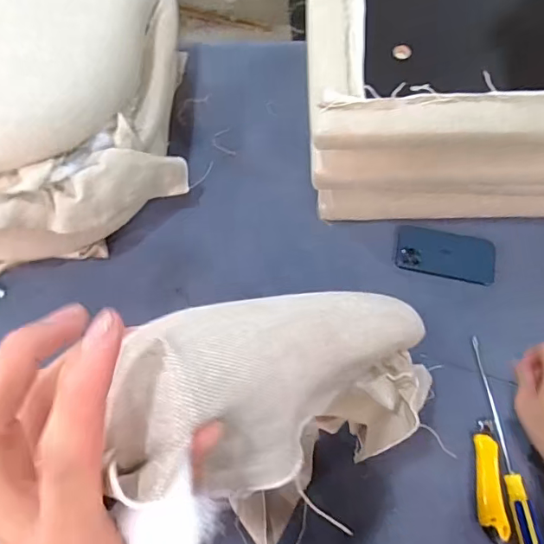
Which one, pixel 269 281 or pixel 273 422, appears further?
pixel 269 281

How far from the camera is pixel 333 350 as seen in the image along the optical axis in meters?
0.282

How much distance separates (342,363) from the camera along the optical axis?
0.979ft

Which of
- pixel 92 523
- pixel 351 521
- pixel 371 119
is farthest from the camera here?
pixel 351 521

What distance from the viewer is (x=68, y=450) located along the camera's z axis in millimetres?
162

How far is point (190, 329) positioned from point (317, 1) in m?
0.610

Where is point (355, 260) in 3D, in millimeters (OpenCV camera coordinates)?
(139, -19, 807)

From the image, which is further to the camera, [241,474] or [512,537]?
[512,537]

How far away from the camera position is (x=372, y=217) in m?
0.801

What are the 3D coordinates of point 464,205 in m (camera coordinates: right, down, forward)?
(0.322, -0.111, 0.798)

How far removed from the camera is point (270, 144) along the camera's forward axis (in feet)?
2.938

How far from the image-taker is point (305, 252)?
81.8cm

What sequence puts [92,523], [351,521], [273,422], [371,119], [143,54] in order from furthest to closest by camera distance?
[143,54] > [351,521] > [371,119] > [273,422] > [92,523]

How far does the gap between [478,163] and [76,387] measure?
669 mm

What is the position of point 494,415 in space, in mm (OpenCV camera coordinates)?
(333, 215, 720)

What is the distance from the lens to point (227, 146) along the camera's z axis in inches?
35.34

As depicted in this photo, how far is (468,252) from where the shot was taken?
80.9 cm

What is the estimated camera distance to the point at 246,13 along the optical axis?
224.8 centimetres

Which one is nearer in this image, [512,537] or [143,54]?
[512,537]

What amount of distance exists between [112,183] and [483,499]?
0.690m

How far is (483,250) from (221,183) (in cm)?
46.6

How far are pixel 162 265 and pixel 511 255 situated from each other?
58.7 cm

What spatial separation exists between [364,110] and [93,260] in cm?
49.2
